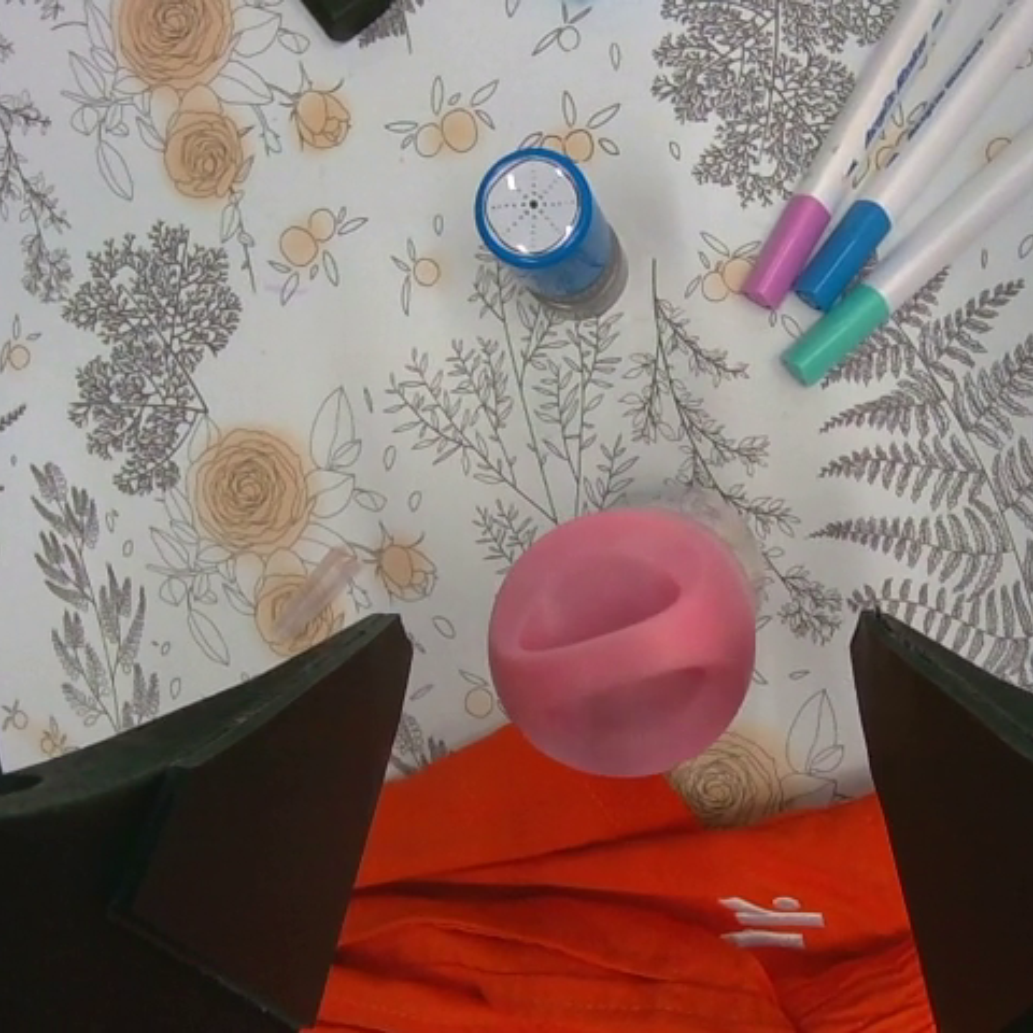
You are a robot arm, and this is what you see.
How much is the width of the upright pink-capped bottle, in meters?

0.04

